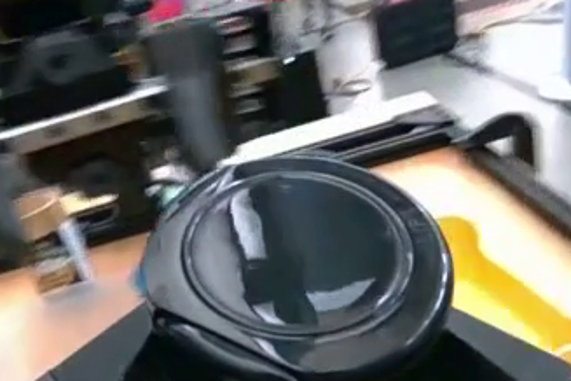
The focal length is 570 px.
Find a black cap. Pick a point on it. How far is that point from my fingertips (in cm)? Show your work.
Where the fingertips would meet: pixel (282, 328), depth: about 10.9 cm
Black cap: pixel (297, 261), depth: about 7.9 cm
Forward = object depth - fingertip depth = 7.9 - 10.9 = -3.0 cm
Right of the fingertips: about -0.1 cm
Down from the fingertips: about -1.4 cm
Straight-line distance = sqrt(forward^2 + right^2 + down^2) = sqrt((-3.0)^2 + (-0.1)^2 + (-1.4)^2) = 3.3 cm
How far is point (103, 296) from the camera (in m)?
0.468
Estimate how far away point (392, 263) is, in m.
0.078
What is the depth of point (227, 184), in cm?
9.0
